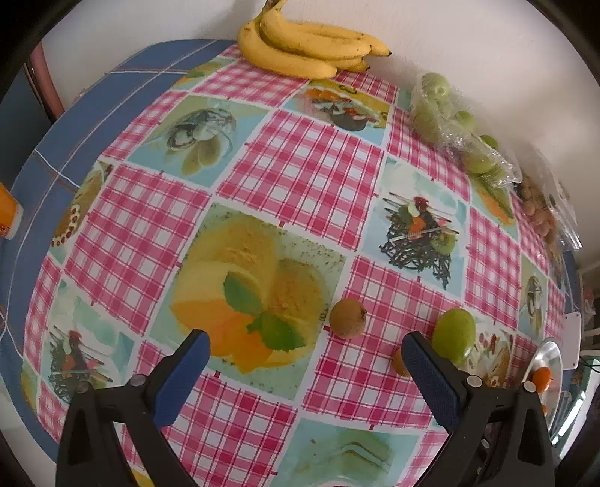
Grasp planning: width of the brownish round fruit in centimetres?
2.5 centimeters.
I need the actual distance from the checked tablecloth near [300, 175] to the brownish round fruit near [347, 318], not the on-screen one. Report lengths in centimetres.
12.3 centimeters.
Figure out whether the checked tablecloth or the brownish round fruit is nearer the camera.
The brownish round fruit.
